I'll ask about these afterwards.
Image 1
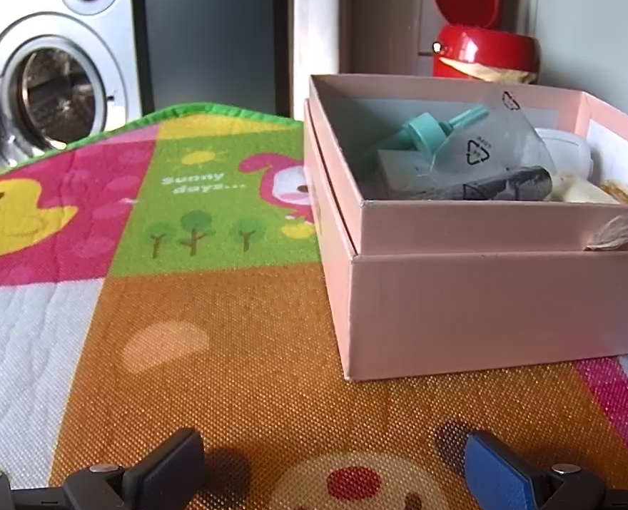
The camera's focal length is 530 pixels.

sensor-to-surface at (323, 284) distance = 24.0 cm
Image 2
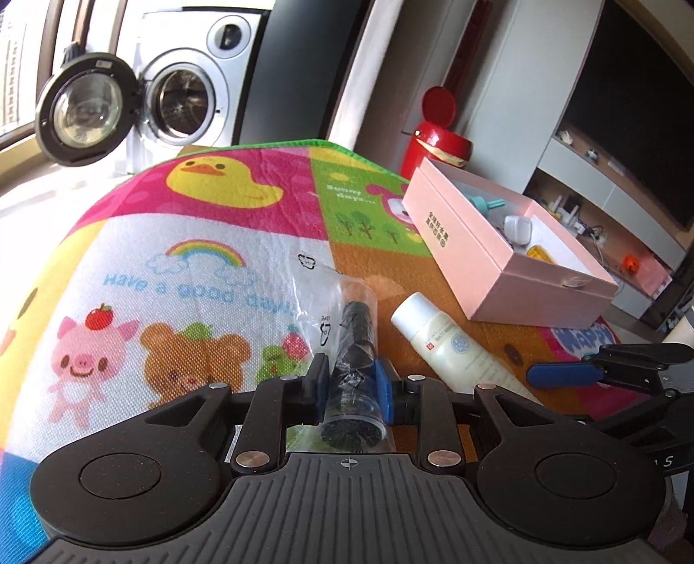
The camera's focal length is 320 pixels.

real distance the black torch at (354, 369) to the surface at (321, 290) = 8.4 cm
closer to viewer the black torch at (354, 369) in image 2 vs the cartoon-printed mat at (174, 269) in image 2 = The black torch
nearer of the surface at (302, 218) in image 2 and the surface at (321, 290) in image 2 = The surface at (321, 290) in image 2
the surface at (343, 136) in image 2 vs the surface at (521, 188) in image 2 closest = The surface at (343, 136) in image 2
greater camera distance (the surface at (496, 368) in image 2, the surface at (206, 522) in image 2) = The surface at (496, 368) in image 2
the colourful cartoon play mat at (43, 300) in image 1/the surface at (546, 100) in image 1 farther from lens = The surface at (546, 100) in image 1
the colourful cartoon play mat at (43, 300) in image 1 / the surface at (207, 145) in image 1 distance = 20.7 cm
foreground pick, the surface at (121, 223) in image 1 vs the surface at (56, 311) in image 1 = The surface at (56, 311) in image 1
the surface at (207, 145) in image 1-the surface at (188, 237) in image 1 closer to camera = The surface at (188, 237) in image 1
